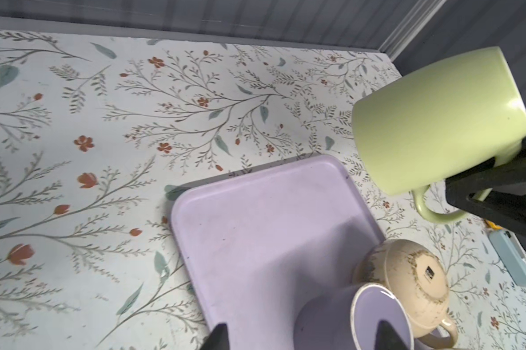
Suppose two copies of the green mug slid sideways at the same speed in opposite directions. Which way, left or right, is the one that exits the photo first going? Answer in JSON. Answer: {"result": "right"}
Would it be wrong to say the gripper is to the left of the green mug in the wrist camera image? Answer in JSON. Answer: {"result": "no"}
